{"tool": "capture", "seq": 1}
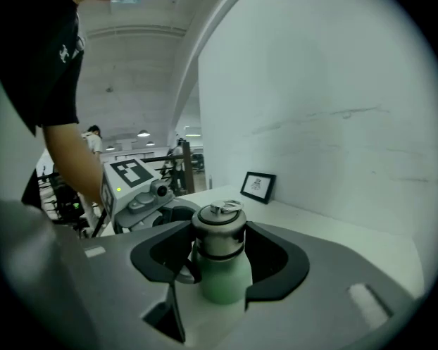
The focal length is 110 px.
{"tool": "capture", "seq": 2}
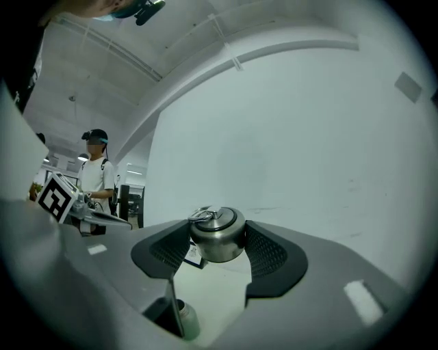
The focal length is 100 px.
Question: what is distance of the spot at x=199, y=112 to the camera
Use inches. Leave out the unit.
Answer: 27.2

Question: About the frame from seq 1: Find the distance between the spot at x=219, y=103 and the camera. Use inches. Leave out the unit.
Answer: 24.8

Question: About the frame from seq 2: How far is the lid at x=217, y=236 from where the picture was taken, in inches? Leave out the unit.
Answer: 3.0

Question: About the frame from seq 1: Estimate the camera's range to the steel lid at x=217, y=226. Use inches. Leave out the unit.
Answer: 3.2

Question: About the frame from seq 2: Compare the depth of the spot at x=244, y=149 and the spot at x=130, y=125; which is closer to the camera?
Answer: spot at x=244, y=149

